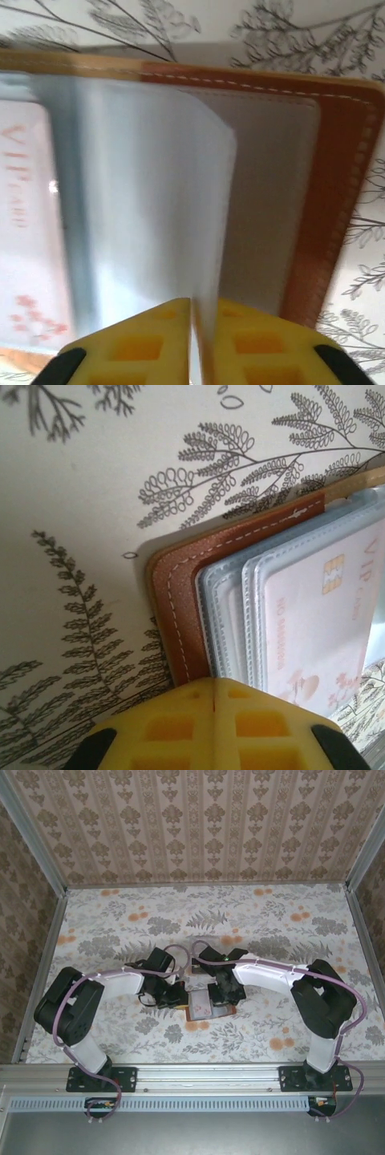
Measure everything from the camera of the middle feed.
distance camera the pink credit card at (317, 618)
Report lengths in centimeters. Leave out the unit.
9.6
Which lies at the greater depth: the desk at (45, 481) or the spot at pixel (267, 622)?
spot at pixel (267, 622)
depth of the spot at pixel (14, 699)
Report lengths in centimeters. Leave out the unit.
6.5
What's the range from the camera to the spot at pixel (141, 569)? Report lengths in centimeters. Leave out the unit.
7.0
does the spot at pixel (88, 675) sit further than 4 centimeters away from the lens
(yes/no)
Yes
